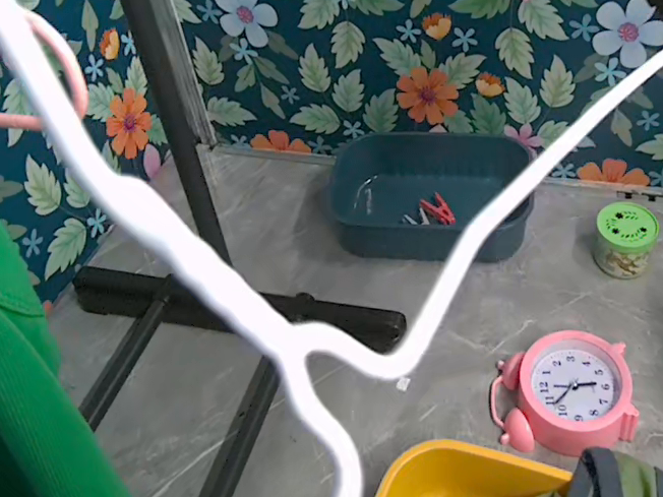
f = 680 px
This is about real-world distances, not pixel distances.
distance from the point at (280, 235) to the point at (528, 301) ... 13.0 inches.
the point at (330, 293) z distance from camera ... 32.4 inches.
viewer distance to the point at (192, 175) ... 26.1 inches.
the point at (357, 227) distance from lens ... 32.1 inches.
